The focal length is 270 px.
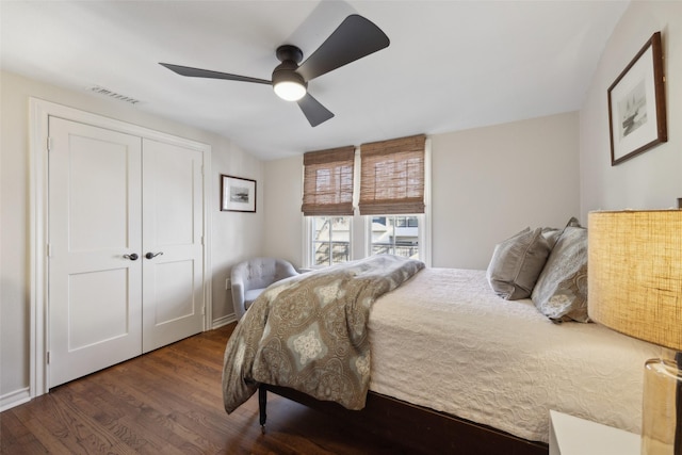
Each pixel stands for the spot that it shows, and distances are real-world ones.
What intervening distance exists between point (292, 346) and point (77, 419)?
1623mm

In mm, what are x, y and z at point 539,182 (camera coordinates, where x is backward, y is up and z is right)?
(-2521, 415, 1844)

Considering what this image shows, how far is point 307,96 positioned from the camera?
6.15 ft

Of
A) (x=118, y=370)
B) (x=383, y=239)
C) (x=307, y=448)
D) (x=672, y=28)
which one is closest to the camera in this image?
(x=672, y=28)

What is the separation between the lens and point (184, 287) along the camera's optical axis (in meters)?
3.04

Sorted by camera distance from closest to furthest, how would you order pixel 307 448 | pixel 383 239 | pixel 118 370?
pixel 307 448 → pixel 118 370 → pixel 383 239

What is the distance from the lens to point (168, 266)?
9.50 ft

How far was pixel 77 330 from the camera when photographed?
226cm

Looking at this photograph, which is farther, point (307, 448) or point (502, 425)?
point (307, 448)

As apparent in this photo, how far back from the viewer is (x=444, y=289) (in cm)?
180

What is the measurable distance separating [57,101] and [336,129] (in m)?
2.37

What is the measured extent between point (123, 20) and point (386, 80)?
1.67 meters

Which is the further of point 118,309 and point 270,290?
point 118,309

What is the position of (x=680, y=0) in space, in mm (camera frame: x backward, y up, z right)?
(-1020, 851, 1273)

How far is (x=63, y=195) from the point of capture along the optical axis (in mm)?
2178

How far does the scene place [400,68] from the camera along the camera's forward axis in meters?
1.94

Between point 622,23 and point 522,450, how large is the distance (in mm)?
2152

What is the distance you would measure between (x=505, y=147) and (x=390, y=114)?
1.17 metres

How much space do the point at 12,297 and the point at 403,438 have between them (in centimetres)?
278

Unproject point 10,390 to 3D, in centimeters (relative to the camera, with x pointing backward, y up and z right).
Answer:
(-192, -115, -234)

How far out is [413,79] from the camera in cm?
207

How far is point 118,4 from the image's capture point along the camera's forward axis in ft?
4.63

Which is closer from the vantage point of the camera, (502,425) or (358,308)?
(502,425)
